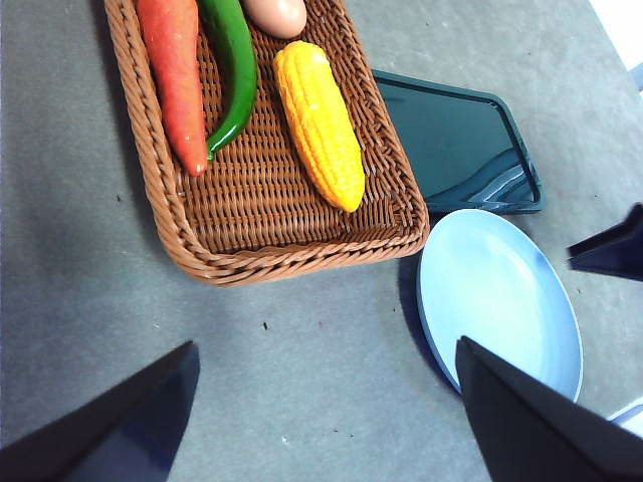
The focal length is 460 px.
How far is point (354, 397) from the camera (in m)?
0.327
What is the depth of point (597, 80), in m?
0.831
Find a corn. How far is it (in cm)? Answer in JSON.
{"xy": [318, 123], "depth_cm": 34.1}
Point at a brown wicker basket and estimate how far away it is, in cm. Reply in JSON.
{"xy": [302, 247], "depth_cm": 29.5}
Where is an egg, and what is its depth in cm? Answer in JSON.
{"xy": [275, 15], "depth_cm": 38.3}
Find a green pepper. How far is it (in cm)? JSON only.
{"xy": [232, 71], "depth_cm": 34.2}
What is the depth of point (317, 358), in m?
0.324
